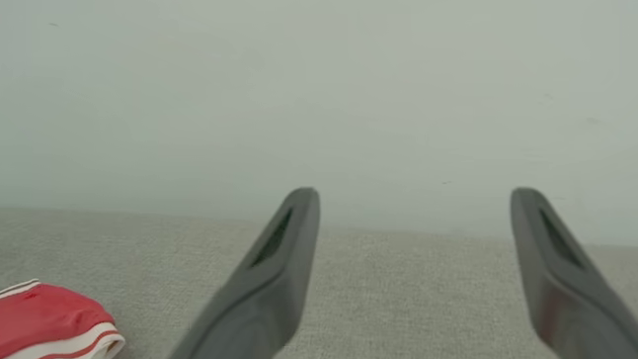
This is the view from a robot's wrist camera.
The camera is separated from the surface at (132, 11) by 24 inches.
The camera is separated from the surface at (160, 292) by 14 inches.
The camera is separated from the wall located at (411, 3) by 20 inches.
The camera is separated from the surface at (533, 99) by 20 inches.
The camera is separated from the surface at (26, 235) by 18 inches.
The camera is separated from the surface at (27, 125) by 28 inches.
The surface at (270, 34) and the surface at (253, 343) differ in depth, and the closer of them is the surface at (253, 343).
